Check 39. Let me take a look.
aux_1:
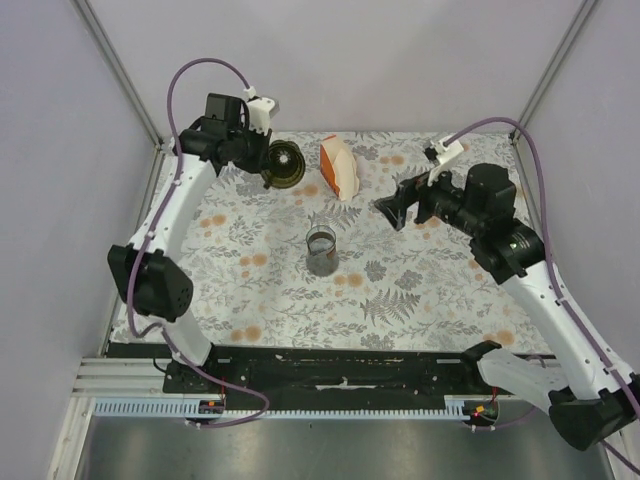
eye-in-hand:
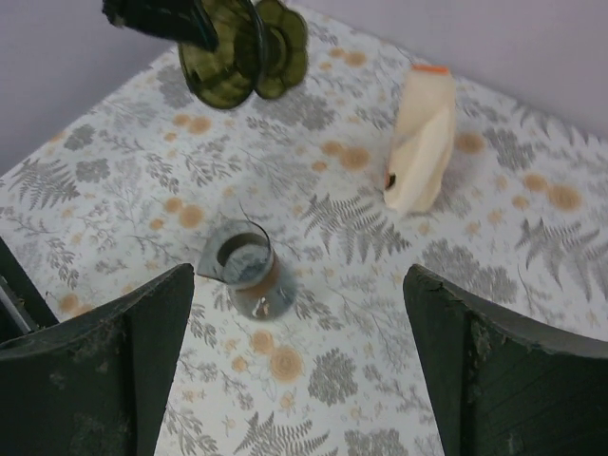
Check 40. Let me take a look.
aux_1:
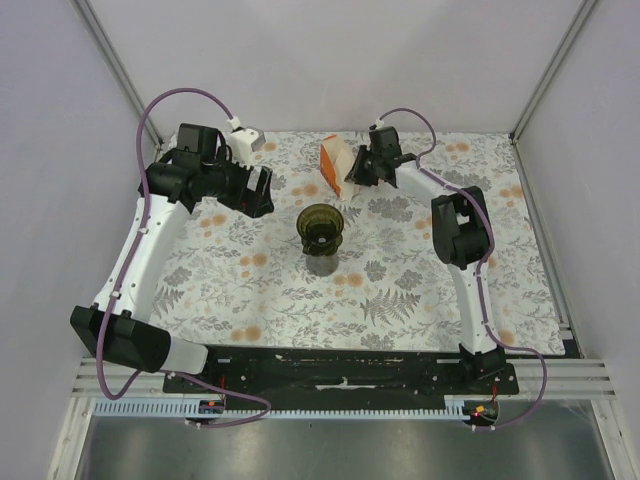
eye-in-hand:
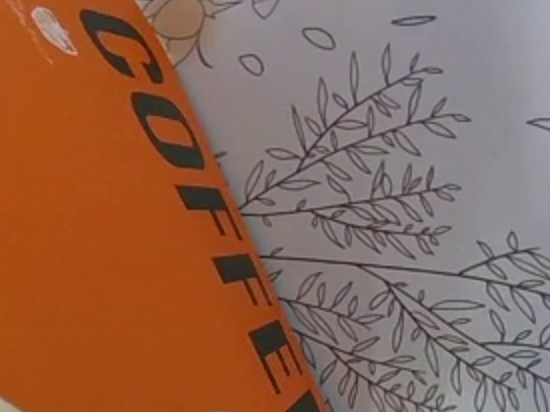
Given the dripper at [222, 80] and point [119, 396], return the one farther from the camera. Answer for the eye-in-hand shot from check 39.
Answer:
dripper at [222, 80]
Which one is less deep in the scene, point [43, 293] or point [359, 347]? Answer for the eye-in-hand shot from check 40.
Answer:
point [43, 293]
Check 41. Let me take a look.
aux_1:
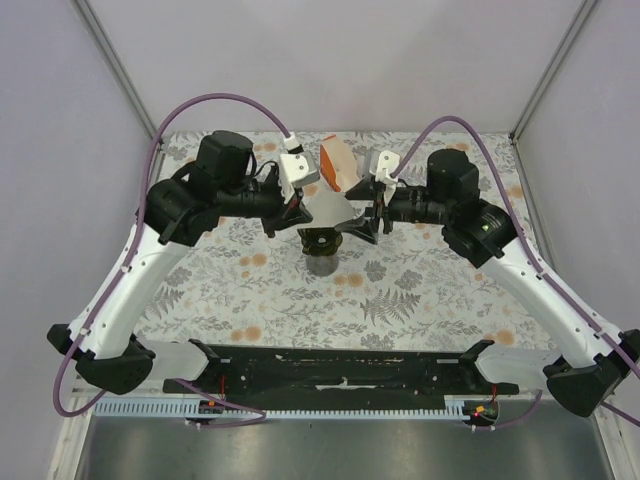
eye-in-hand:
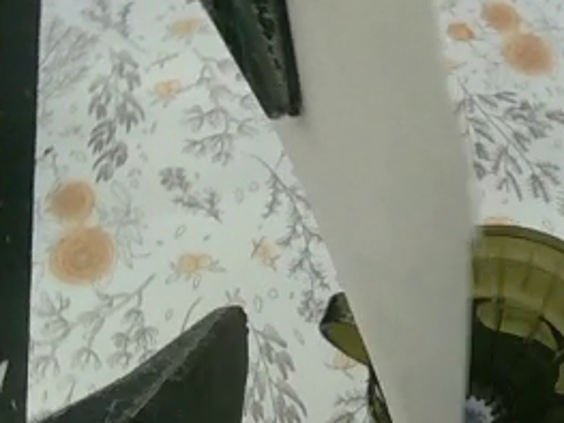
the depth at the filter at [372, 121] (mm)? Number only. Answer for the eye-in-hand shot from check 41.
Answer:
169
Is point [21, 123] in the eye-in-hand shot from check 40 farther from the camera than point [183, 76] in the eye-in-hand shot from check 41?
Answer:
no
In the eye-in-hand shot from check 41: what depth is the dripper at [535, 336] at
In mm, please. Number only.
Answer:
345
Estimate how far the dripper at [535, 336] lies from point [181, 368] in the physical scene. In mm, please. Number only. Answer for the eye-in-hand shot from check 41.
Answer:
260
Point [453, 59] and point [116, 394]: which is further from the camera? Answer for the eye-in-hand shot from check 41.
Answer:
point [453, 59]
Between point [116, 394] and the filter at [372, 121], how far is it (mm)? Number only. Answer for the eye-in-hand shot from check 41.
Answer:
82
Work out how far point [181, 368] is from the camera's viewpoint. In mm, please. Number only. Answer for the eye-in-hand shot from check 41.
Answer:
117
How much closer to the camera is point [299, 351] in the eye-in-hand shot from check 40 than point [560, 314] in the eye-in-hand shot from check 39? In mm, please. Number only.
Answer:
261
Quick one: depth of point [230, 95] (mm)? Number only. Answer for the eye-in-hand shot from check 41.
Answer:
611
